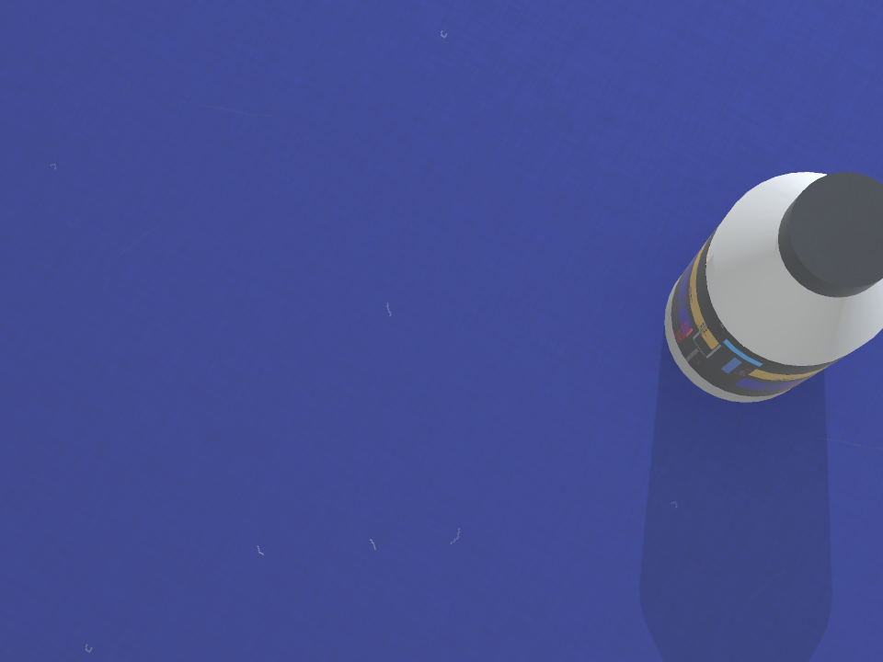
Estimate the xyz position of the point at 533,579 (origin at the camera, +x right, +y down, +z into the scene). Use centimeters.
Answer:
(3.0, 8.1, 50.8)

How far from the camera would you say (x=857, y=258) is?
0.391 meters

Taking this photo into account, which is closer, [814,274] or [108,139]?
[814,274]

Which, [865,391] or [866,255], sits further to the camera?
[865,391]

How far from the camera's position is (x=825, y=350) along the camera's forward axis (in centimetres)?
42.5

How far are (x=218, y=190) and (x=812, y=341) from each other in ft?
0.702

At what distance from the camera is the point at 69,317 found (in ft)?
1.713

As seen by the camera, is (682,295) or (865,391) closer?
(682,295)

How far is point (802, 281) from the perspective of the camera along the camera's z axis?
0.400m

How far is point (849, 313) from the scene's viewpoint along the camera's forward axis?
413 mm

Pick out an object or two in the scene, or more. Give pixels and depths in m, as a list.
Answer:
- bottle (781, 286): 0.411 m

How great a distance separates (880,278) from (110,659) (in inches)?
10.73

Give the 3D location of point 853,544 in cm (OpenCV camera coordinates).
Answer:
(13.5, 7.0, 51.1)

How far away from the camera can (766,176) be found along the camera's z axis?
0.533m

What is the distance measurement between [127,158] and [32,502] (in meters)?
0.121

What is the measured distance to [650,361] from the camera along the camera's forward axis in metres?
0.521

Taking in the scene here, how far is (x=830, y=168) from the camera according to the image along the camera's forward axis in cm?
53.3

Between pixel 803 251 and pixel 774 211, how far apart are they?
0.028 m
